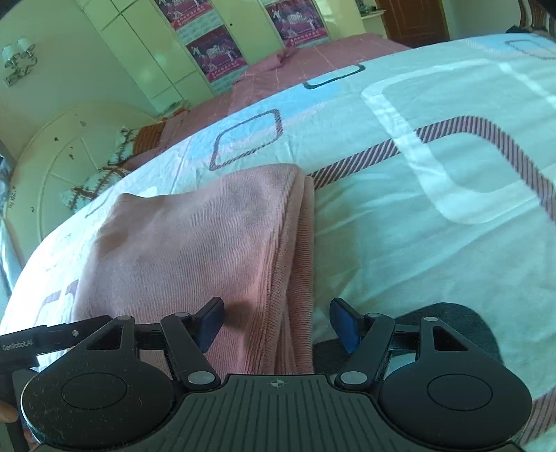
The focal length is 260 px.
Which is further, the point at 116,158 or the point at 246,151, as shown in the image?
the point at 116,158

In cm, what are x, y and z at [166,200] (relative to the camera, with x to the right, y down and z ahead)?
(-12.5, -4.6, 27.4)

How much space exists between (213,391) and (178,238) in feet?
0.587

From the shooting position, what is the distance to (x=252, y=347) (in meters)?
0.118

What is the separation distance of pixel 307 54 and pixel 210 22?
1.035 metres

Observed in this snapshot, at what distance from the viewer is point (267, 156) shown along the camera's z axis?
28.4 centimetres

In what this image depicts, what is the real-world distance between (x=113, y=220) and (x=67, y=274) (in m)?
0.274

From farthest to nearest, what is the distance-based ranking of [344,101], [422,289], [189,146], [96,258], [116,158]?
[116,158]
[189,146]
[344,101]
[96,258]
[422,289]

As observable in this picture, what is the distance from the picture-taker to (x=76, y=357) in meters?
0.052

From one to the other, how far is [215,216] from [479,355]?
0.199m

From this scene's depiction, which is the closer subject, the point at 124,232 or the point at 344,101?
the point at 124,232

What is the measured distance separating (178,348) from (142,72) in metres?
2.672

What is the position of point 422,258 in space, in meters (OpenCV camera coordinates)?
(0.091, 0.011, 0.144)

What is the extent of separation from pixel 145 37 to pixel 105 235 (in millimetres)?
2421

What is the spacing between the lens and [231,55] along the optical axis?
1.816 metres

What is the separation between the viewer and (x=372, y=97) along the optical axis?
26.6 cm

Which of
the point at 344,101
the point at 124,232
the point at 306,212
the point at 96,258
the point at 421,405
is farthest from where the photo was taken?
the point at 344,101

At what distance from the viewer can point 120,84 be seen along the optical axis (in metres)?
1.679

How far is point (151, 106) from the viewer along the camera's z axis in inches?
82.54

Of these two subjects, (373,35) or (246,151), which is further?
(373,35)

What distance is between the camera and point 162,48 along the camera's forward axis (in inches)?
65.59

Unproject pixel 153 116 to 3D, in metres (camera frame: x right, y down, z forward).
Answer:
(-1.182, -1.189, 2.084)

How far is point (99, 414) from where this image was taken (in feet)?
0.119
